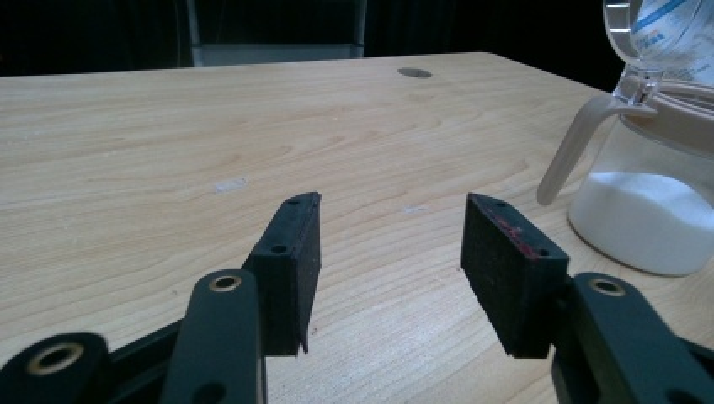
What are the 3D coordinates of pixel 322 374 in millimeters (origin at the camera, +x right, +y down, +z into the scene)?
(-14, 70, 148)

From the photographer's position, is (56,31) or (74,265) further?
(56,31)

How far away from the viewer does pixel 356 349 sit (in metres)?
0.16

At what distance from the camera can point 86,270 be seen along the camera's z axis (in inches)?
7.01

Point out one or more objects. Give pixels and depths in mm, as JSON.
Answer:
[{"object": "jar", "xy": [654, 191], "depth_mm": 198}]

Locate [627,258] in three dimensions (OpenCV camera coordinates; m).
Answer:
(0.161, 0.033, 0.217)

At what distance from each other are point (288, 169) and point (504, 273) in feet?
0.71

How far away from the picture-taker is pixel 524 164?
0.32m

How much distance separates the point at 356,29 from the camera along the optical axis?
172.0cm

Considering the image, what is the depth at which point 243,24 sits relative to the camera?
1498 millimetres

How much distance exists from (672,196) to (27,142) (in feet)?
1.38

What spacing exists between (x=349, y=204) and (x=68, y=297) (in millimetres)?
155

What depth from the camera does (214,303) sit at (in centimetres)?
6.2

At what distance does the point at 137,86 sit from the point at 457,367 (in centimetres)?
39.9

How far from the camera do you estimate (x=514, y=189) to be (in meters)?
0.28

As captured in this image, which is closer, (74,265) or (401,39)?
(74,265)

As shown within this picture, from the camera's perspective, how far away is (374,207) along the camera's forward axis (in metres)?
0.24

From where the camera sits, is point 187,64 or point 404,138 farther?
point 187,64
